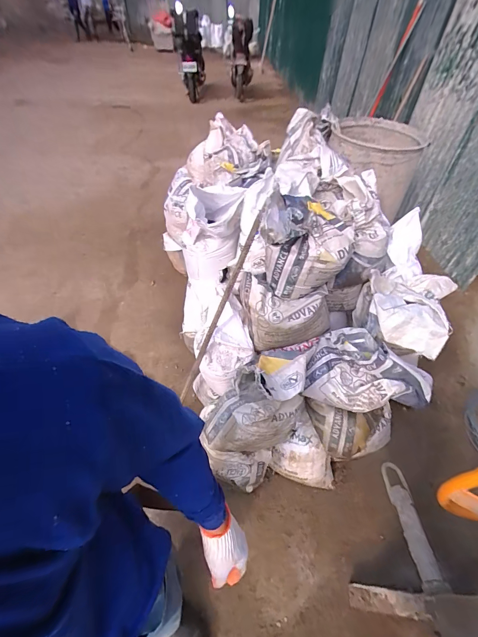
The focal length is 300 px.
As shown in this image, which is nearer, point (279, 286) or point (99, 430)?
point (99, 430)

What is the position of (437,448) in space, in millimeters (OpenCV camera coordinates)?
(982, 645, 1495)

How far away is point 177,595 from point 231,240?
48.01 inches

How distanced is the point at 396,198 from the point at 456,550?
1.770 meters

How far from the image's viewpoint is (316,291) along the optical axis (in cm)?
116.0

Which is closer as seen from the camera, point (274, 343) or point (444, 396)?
point (274, 343)

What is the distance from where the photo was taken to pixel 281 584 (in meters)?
1.108

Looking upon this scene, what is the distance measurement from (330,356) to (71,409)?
1.119 metres

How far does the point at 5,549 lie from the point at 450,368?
2083 millimetres

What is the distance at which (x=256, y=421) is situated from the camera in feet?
3.601

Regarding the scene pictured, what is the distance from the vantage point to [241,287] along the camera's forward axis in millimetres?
1157

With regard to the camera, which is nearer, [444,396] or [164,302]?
[444,396]

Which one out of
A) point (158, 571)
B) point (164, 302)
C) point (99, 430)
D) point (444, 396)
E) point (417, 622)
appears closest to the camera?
point (99, 430)

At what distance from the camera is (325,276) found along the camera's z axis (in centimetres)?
111.5

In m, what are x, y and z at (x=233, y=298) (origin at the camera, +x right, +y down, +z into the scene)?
(-0.023, -0.085, 1.307)

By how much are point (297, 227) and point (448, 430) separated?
1.351m

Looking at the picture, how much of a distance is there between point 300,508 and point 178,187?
2.186 meters

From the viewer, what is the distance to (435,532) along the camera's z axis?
123.9cm

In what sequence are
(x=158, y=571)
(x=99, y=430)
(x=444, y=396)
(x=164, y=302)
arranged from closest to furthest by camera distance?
(x=99, y=430) → (x=158, y=571) → (x=444, y=396) → (x=164, y=302)

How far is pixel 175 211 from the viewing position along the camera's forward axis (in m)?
1.958

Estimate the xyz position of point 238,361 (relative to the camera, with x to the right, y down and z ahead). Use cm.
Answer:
(-0.3, 17.6, 125.0)

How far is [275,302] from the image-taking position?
1.123 m

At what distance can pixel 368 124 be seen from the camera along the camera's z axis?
80.95 inches
